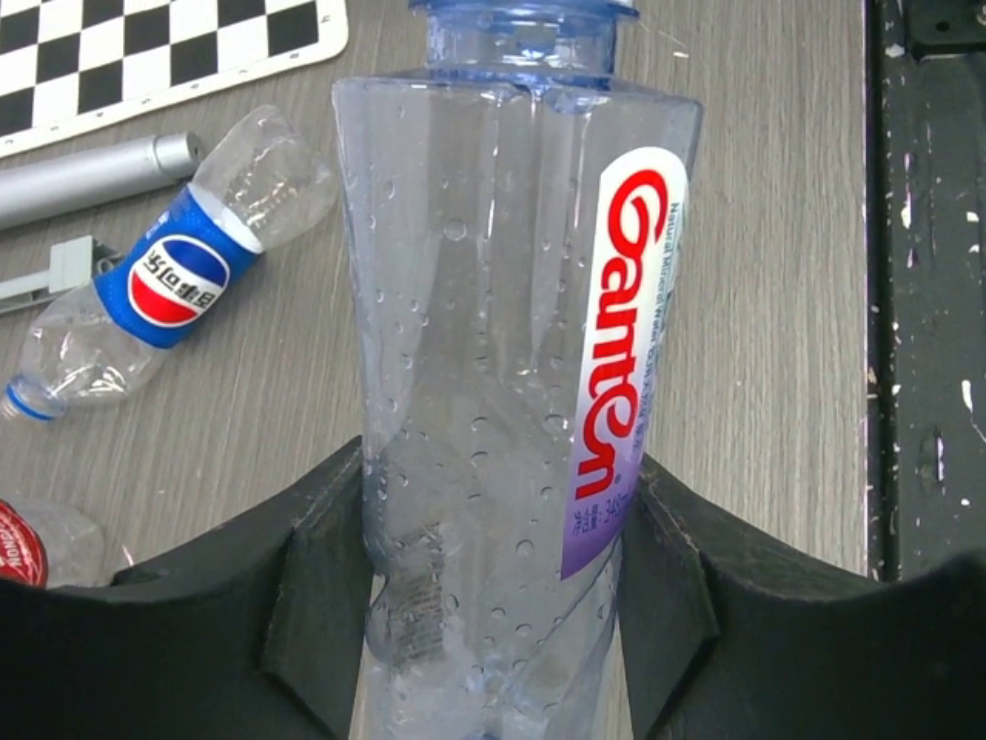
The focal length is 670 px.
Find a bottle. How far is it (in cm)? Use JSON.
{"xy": [254, 201], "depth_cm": 35.3}
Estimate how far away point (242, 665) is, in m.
0.070
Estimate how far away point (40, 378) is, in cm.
36.3
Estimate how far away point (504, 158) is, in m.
0.081
